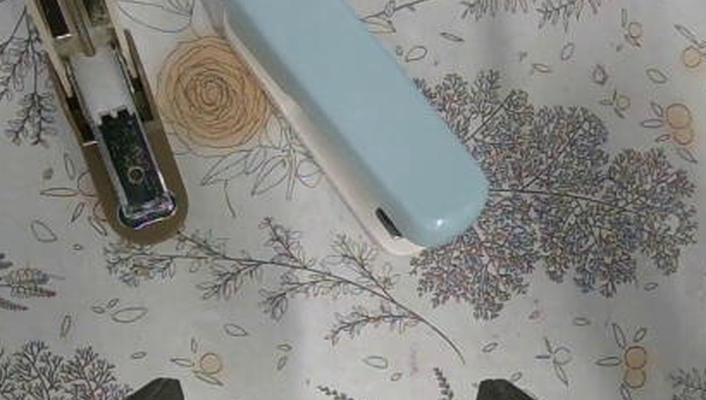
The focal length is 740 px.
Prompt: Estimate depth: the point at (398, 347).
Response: 26.5 cm

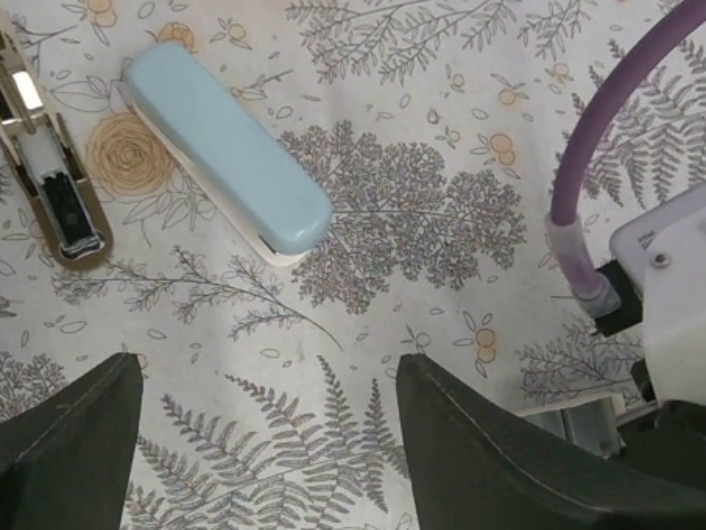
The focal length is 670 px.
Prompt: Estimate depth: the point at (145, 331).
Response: 28.9 cm

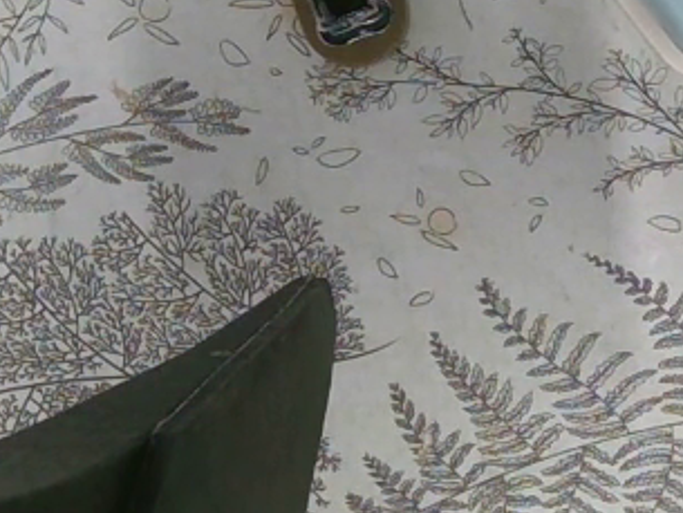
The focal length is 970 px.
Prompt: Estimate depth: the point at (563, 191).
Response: 24.7 cm

